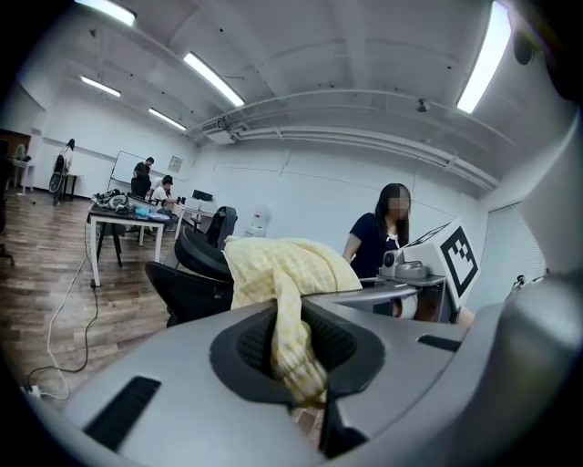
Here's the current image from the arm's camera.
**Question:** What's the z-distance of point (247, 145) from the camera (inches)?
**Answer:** 124.4

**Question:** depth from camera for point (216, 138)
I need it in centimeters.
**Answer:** 309.4

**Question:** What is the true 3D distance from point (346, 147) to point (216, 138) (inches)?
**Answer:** 133.6

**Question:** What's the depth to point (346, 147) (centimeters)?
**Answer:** 218.3

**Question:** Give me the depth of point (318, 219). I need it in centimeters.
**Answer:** 228.7

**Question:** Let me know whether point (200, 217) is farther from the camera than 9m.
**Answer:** No

